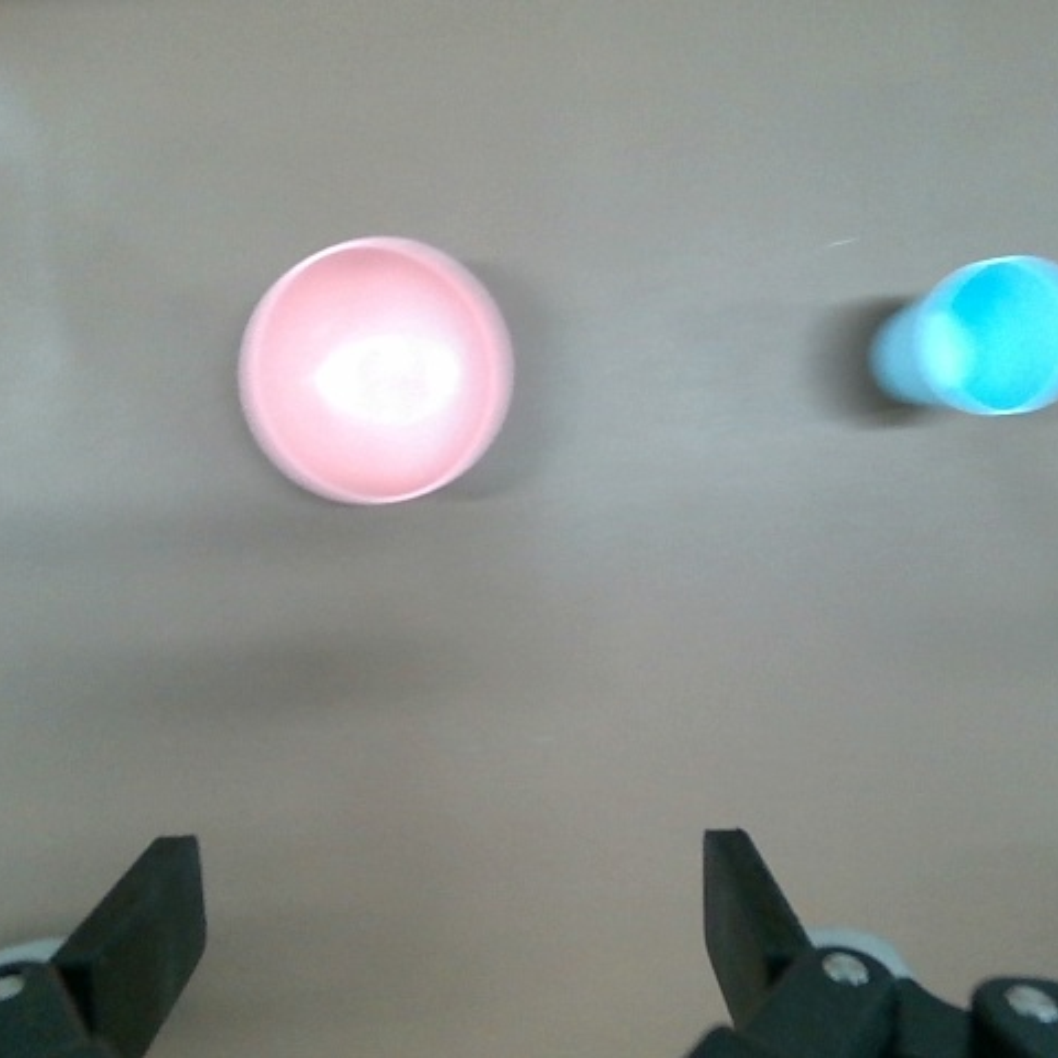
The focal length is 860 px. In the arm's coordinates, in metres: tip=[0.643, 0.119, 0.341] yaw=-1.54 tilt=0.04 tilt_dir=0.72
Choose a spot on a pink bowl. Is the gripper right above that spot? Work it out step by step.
Pink bowl: pixel (378, 371)
Spot straight below the gripper: (505, 585)
Gap right in the picture ≈ -0.070 m
Gap up in the picture ≈ 0.125 m
Picture right, in the arm's axes = (cos(yaw), sin(yaw)) = (cos(-1.54), sin(-1.54)) = (0.031, -1.000)
Picture up, in the arm's axes = (-sin(yaw), cos(yaw)) = (1.000, 0.031)
Move = gap right * picture right + gap up * picture up = -0.070 * (0.031, -1.000) + 0.125 * (1.000, 0.031) = (0.123, 0.074) m
New position = tip + move = (0.643, 0.119) + (0.123, 0.074) = (0.766, 0.193) m
Distance to move = sqrt(0.123^2 + 0.074^2) = 0.144 m
Lined up (within 0.02 m)? 0.144 >= 0.02, so no
